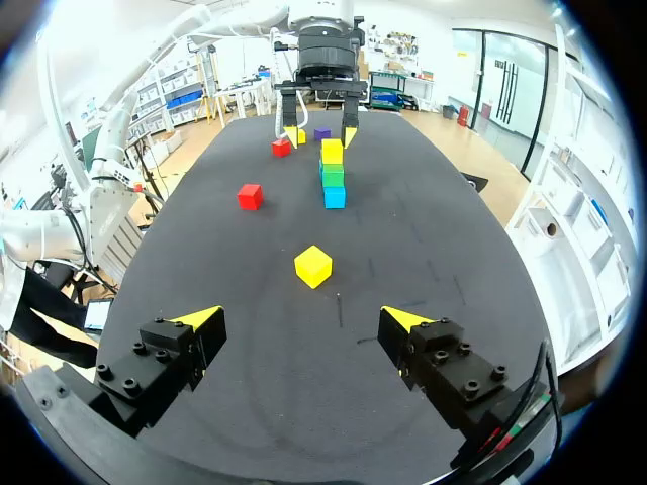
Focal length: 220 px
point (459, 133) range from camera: 263.4 centimetres
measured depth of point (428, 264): 24.7 centimetres
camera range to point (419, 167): 41.1 centimetres
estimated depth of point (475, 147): 232.5 centimetres
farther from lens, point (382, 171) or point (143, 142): point (143, 142)
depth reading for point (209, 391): 15.6 centimetres
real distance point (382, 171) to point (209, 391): 45.2 centimetres
